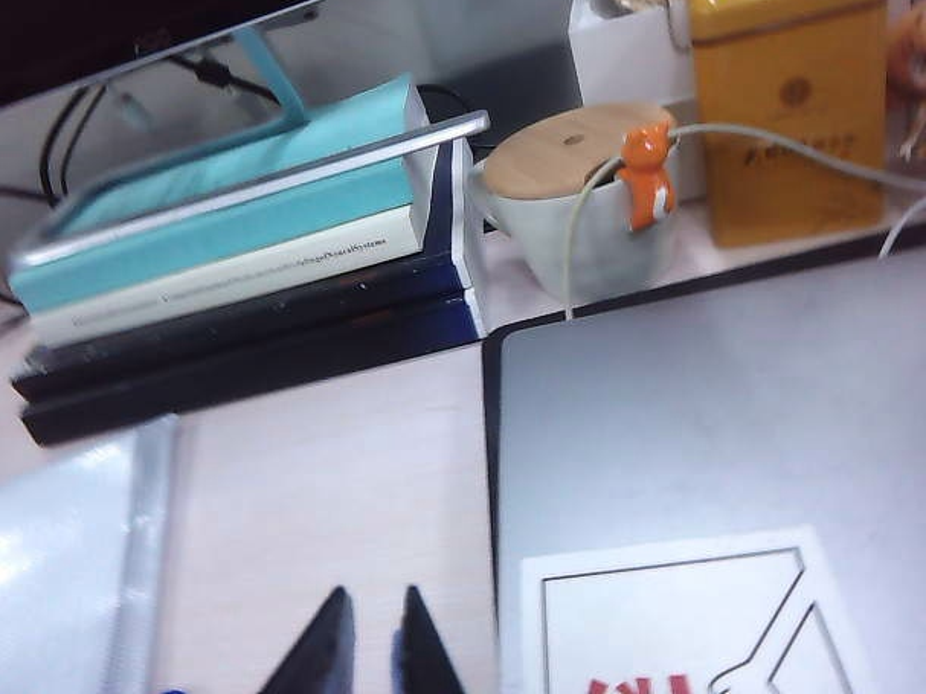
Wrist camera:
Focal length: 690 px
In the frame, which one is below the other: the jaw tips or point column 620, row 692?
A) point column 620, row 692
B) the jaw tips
A) point column 620, row 692
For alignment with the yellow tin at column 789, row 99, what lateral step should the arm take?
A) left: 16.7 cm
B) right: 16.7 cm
B) right: 16.7 cm
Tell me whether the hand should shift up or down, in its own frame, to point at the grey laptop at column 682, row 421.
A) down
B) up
A) down
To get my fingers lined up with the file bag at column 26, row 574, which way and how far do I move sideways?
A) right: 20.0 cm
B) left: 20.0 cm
B) left: 20.0 cm
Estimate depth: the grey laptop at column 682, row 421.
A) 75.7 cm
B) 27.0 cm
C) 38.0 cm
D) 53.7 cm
B) 27.0 cm
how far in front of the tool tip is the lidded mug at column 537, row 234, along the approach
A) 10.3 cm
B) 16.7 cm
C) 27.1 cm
C) 27.1 cm
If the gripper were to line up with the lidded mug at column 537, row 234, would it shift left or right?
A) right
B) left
A) right
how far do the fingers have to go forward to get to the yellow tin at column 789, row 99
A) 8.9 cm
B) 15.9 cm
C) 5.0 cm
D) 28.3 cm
D) 28.3 cm
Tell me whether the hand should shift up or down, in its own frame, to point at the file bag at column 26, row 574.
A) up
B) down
B) down
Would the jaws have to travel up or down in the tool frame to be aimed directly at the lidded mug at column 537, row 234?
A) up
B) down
B) down
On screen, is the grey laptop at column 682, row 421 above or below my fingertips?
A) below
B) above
B) above
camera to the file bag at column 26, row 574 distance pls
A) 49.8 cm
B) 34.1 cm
B) 34.1 cm
